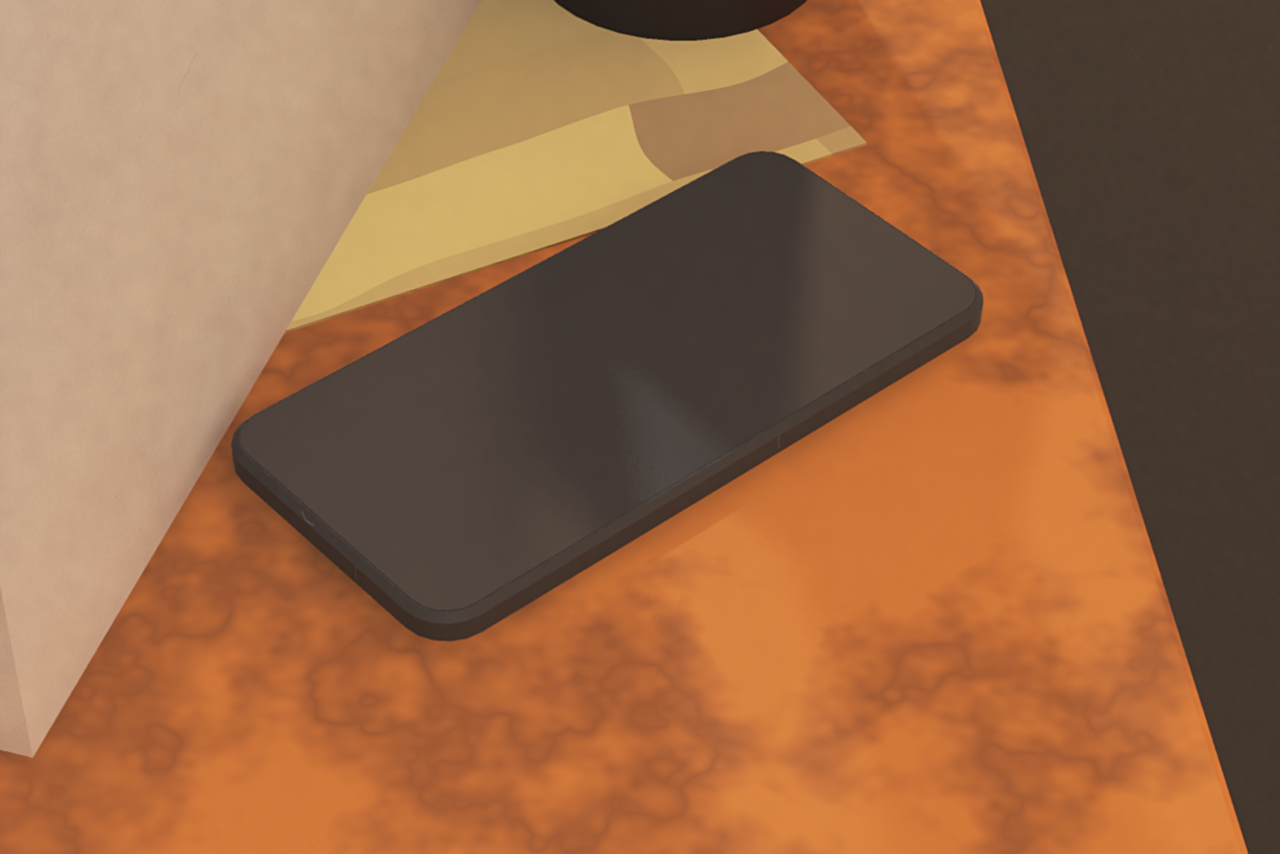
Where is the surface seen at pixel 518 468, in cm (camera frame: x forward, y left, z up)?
(61.8, 2.5, -0.9)

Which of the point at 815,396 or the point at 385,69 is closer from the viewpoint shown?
the point at 815,396

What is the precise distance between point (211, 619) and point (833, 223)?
0.174m

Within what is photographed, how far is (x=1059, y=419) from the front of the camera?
25.35 inches

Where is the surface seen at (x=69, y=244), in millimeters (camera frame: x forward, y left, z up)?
(537, 102, 33)

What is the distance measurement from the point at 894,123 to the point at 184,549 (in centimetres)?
21.3

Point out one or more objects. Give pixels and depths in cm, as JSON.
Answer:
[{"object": "phone", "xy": [601, 392], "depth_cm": 63.5}]

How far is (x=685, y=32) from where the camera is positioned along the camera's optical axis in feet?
2.438

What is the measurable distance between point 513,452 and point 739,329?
62mm

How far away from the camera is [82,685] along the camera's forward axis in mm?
584

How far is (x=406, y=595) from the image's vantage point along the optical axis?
1.938 ft

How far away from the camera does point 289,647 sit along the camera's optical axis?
592mm

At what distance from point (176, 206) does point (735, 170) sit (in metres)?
0.157

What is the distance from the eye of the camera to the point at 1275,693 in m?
1.740

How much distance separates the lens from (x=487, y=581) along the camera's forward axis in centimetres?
59.3

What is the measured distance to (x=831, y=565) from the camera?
24.03 inches

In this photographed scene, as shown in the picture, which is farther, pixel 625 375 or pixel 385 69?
pixel 385 69
